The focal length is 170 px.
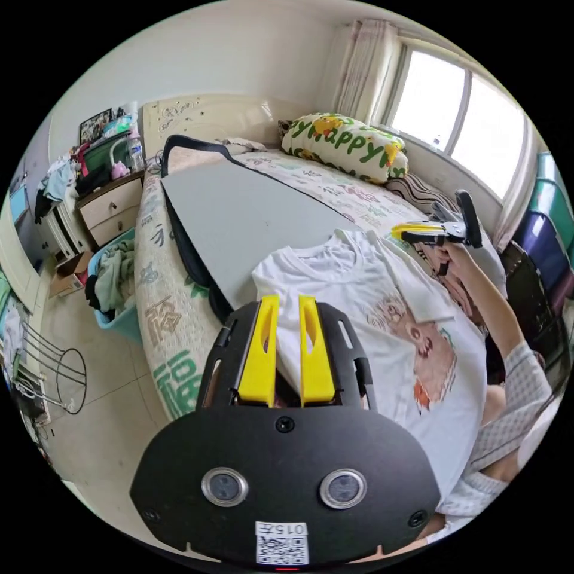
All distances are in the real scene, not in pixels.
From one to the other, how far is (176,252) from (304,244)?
0.295 meters

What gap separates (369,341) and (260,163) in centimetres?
116.1

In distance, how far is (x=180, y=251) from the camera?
0.315 metres

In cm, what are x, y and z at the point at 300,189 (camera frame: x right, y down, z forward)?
(4.5, -43.9, 64.0)

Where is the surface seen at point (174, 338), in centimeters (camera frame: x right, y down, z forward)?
(-18.1, 7.1, 22.0)

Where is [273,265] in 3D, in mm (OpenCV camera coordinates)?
(-31, -51, 308)

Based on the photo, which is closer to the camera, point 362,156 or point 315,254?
point 315,254

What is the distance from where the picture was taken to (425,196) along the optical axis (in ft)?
2.991

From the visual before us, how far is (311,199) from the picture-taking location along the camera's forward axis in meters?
0.554

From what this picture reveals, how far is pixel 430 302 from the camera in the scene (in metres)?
0.328

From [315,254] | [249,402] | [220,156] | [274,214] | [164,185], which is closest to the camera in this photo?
[249,402]

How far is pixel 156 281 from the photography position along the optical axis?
0.279 m

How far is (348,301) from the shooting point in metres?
0.292

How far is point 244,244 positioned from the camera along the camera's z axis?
342 mm

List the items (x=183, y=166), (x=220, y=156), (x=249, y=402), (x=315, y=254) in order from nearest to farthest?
(x=249, y=402) → (x=315, y=254) → (x=183, y=166) → (x=220, y=156)

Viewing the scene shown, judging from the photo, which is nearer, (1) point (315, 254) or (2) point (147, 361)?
(2) point (147, 361)

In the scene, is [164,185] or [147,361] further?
[164,185]

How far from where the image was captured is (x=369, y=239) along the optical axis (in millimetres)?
443

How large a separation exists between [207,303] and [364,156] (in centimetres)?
137.5

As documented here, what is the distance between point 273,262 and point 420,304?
0.342 metres

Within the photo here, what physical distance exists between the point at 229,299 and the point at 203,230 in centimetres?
21.9

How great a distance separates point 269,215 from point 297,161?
0.987 meters

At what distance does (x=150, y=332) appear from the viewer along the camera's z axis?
224 millimetres
